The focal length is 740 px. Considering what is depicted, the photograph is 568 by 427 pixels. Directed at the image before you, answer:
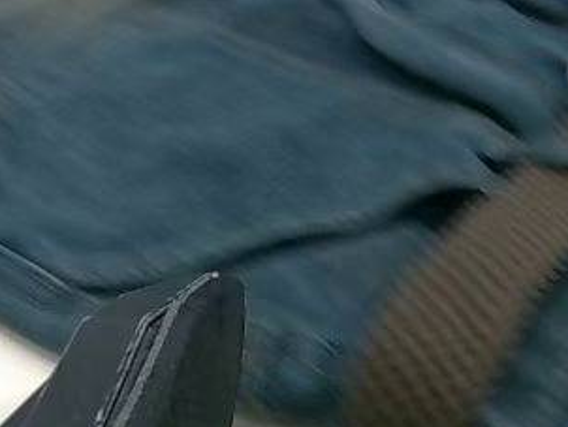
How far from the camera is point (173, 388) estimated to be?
0.218ft

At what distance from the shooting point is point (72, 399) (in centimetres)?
6.5

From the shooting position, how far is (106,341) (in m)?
0.072

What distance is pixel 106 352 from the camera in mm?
70
